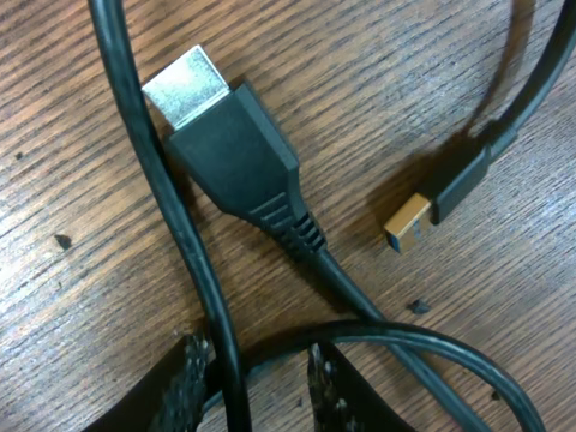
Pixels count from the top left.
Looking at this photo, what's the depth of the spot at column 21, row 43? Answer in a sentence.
In camera coordinates, the spot at column 21, row 43 has a depth of 3.1 in.
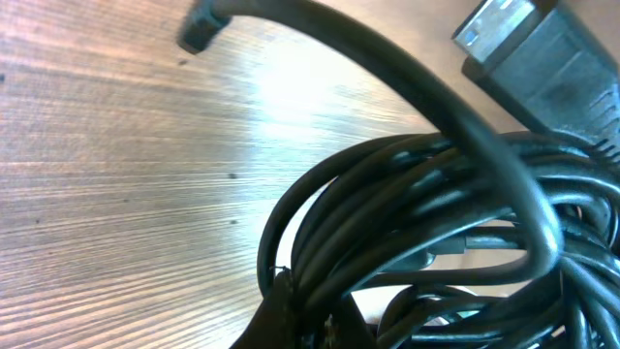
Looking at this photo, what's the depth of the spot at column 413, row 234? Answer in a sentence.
In camera coordinates, the spot at column 413, row 234 has a depth of 3.2 in.
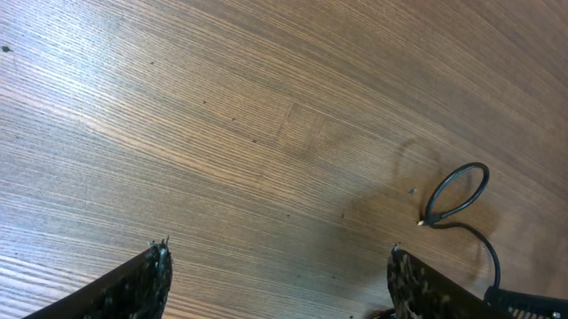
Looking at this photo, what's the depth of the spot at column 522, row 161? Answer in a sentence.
In camera coordinates, the spot at column 522, row 161 has a depth of 15.1 in.
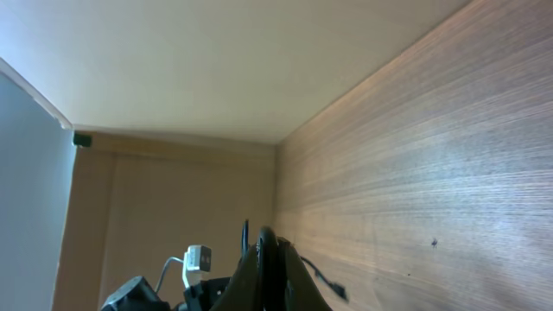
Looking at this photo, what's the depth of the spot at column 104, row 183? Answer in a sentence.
In camera coordinates, the spot at column 104, row 183 has a depth of 40.2 in.
